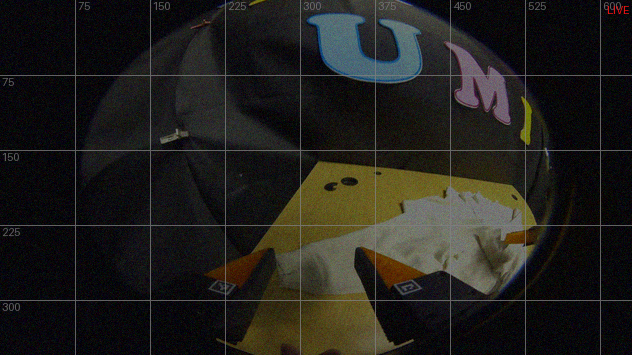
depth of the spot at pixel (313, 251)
24.3 centimetres
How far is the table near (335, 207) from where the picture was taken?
37.3 centimetres
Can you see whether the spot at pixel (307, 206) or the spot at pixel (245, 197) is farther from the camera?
The spot at pixel (245, 197)
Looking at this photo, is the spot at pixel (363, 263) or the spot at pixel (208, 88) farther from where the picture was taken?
The spot at pixel (208, 88)
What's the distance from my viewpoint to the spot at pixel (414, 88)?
29.9 centimetres
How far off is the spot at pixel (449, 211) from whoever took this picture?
30.6 centimetres
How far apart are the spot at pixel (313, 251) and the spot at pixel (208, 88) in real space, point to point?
61.3 centimetres
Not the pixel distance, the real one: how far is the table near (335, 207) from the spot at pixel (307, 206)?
6.8 centimetres
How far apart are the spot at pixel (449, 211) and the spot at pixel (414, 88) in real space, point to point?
39.4 centimetres
